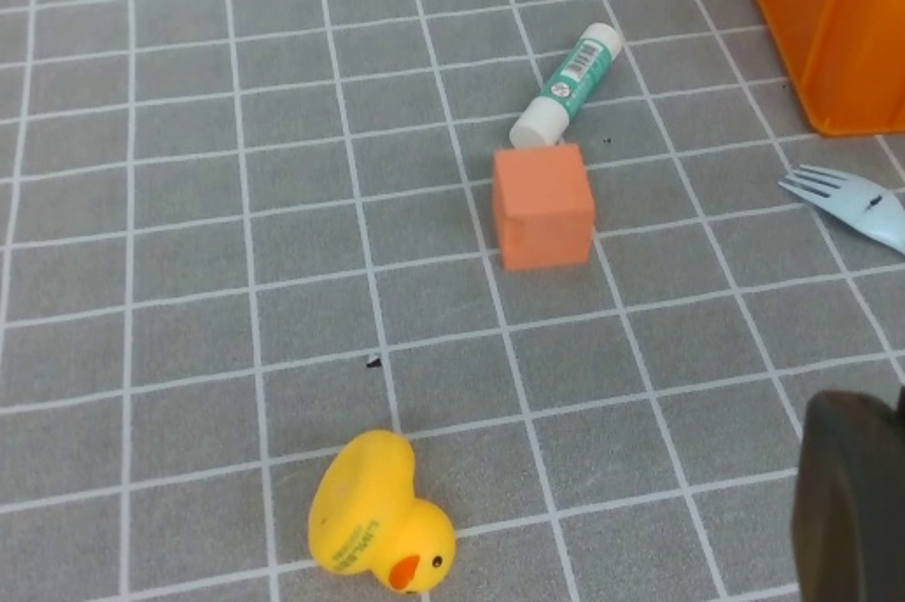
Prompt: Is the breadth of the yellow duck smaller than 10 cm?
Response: Yes.

